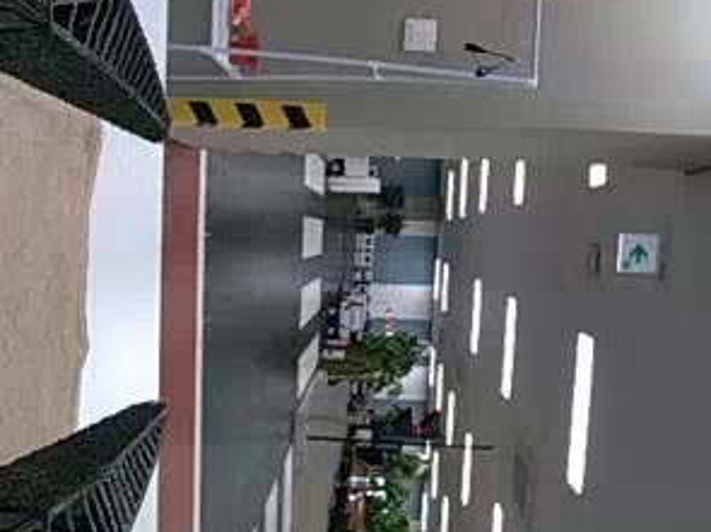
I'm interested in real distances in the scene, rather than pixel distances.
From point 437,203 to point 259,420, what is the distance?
750.0 centimetres

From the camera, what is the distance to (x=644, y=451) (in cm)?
302.4

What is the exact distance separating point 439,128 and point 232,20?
85.7cm

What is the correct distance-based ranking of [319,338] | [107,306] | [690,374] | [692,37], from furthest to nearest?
1. [319,338]
2. [690,374]
3. [692,37]
4. [107,306]

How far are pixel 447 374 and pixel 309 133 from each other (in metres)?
8.659

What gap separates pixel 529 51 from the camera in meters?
1.986

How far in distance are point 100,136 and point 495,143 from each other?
2052 mm

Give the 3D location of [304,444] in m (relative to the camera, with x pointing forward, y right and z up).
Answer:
(6.938, -0.666, -2.371)

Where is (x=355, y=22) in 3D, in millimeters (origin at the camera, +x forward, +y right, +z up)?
(2036, 2, 949)

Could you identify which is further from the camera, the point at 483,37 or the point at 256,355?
the point at 256,355

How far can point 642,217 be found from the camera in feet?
10.565

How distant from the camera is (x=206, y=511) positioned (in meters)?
3.405

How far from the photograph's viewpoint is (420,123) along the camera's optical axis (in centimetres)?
204.9

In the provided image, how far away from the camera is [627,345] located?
10.924ft

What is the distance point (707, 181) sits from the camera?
2566mm

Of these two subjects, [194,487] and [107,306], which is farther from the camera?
[194,487]

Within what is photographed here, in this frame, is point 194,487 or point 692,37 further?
point 194,487

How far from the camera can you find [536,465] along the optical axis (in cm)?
507.6

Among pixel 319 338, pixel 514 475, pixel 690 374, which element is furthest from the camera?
pixel 319 338

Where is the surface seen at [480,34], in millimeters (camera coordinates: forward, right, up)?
(2001, 486, 896)

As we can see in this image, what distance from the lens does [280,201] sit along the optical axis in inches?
211.32

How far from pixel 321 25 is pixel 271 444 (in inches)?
168.89

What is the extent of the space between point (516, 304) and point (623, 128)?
442.1 cm
